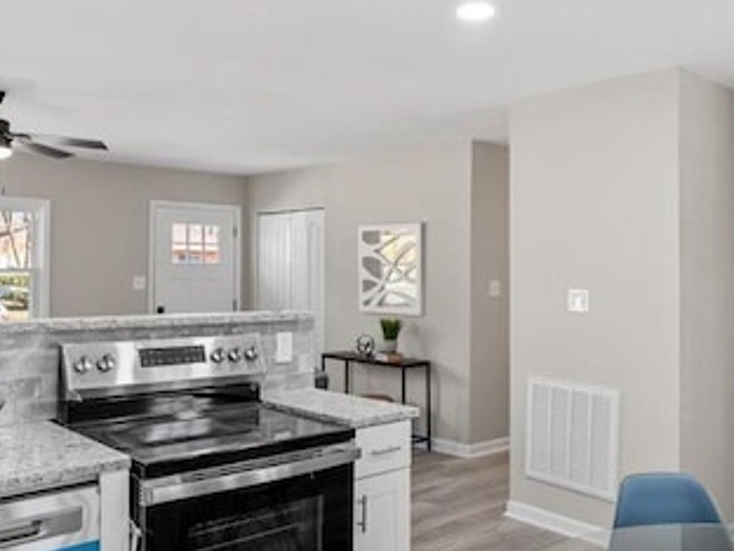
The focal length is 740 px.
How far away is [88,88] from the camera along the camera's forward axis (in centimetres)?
423

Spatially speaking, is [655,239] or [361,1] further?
[655,239]

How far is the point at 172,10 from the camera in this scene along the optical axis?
2966 mm

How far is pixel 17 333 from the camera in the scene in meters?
2.35

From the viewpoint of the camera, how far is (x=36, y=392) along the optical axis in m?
2.39

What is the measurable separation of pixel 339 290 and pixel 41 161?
2898 mm

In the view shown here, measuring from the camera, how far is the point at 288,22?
3.08 m

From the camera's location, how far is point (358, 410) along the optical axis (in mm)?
2616

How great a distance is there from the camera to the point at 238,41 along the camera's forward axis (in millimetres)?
3341

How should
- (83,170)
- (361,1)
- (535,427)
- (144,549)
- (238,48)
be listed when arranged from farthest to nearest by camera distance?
1. (83,170)
2. (535,427)
3. (238,48)
4. (361,1)
5. (144,549)

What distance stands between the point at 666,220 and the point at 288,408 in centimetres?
212

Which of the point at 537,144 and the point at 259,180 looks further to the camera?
the point at 259,180

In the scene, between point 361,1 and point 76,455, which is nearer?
point 76,455

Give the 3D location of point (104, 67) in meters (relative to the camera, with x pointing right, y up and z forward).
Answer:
(-1.34, 1.07, 3.79)

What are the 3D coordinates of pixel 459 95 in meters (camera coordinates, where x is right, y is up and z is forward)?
(0.54, 1.05, 4.27)

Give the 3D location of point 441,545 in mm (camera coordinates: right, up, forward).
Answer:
(387, -1395, 3817)

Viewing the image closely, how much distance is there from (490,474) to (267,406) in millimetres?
2896

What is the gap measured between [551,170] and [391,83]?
1022 mm

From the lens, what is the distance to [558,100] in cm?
410

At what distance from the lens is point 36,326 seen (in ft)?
7.81

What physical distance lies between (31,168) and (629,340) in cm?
528

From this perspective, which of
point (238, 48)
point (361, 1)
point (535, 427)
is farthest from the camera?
point (535, 427)

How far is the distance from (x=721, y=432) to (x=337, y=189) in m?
4.04
